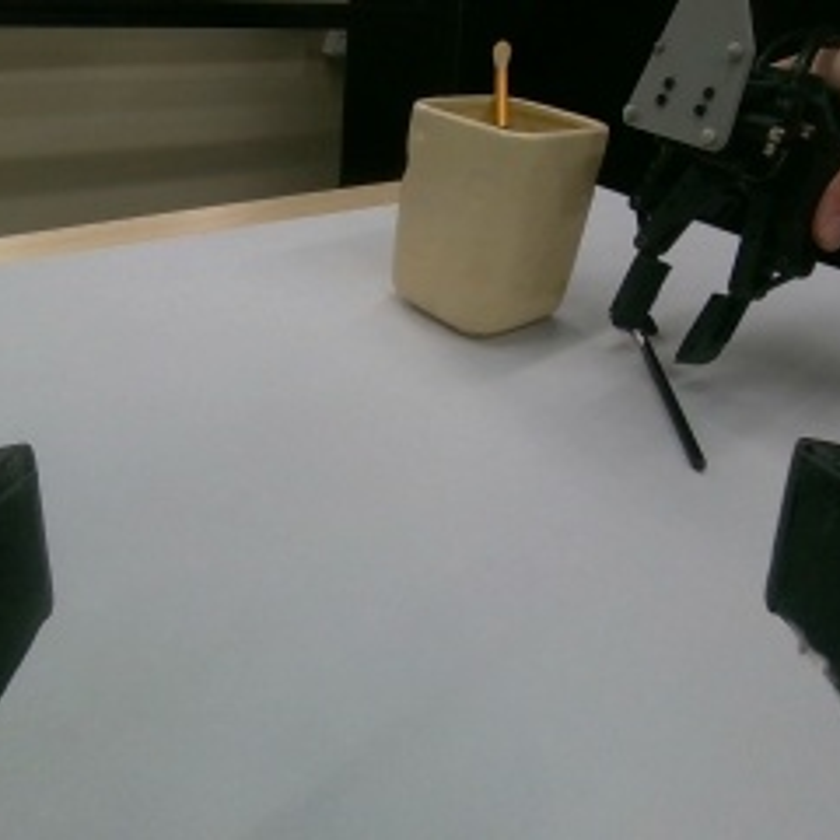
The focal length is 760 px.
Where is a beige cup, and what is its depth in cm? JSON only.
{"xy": [498, 183], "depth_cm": 37.0}
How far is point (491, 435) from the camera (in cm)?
33.9
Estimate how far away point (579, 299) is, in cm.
47.9
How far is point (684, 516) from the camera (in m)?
0.30
